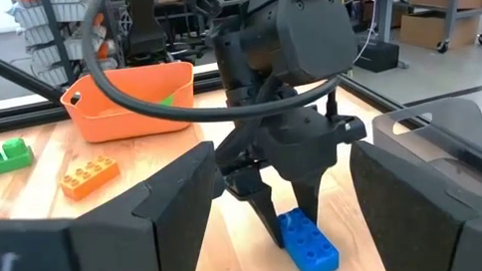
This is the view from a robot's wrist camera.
If the photo were rotated 180 degrees, which side of the blue block @ (312, 251) would the orange block @ (80, 182) be on, right or left? -> right
To reach the orange block @ (80, 182) starting at the blue block @ (312, 251), which would be the wrong way to move in the image, right or left? -> right
